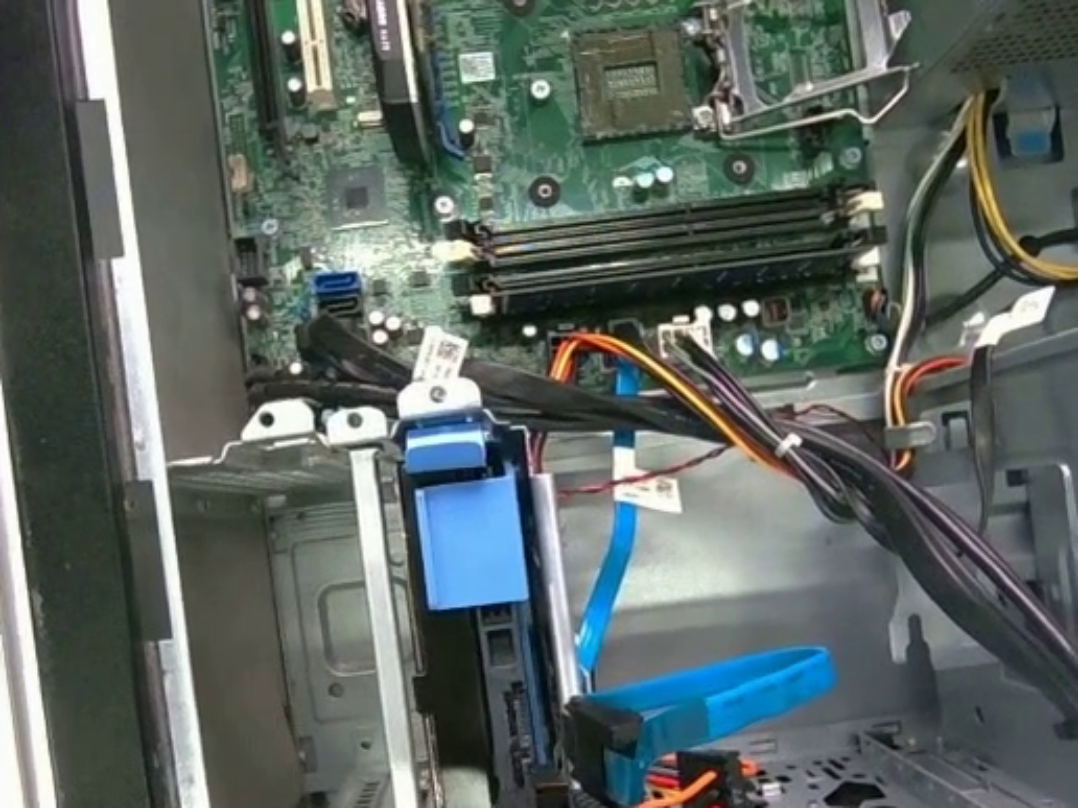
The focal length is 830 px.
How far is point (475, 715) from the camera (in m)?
0.178
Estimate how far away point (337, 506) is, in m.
0.322
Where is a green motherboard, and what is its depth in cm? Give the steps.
Position in the image: (558, 109)
Edge pixels: (228, 187), (851, 187)
Size in pixels = 851 - 228 = 623 px
Real size ~ 23.3 cm
Distance = focal length * real size / size in pixels = 830 * 23.3 / 623 = 31.0 cm
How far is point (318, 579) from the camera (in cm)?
32.3
